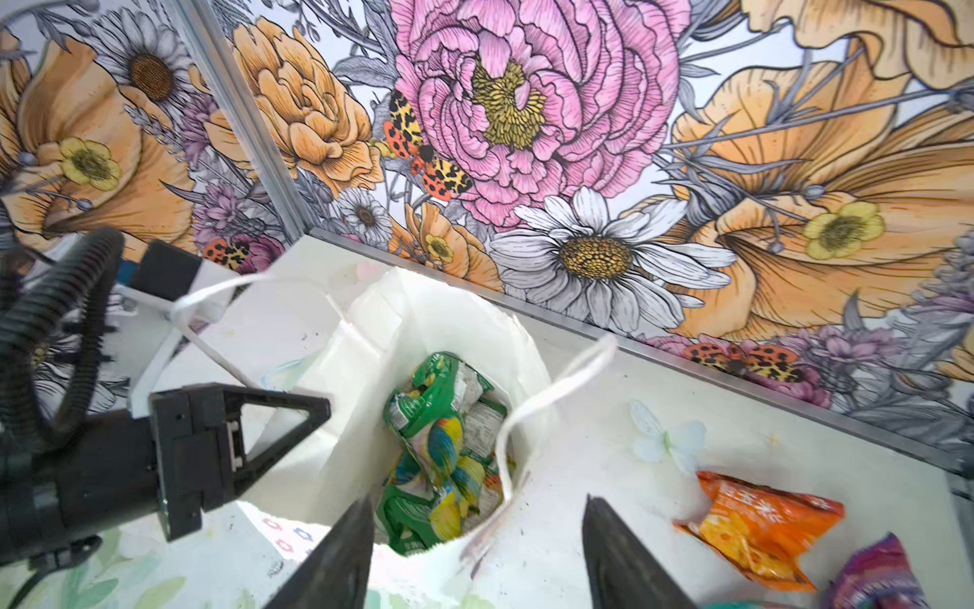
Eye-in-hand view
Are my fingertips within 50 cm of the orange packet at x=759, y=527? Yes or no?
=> yes
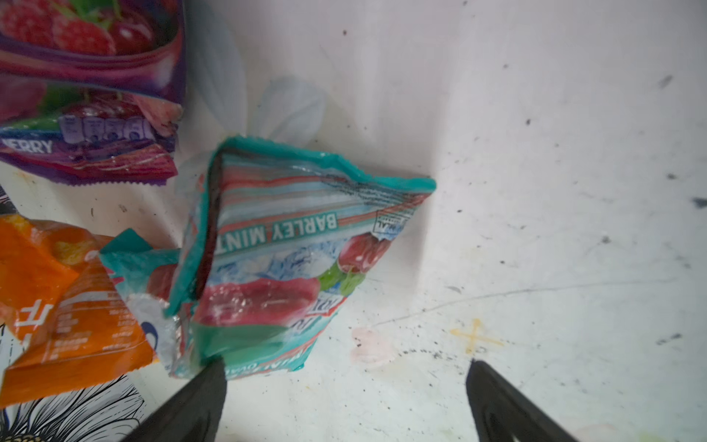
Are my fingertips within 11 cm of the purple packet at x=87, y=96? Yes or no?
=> no
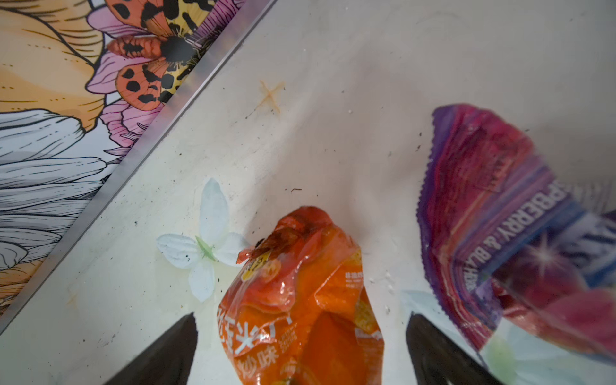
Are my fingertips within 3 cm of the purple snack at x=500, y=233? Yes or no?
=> no
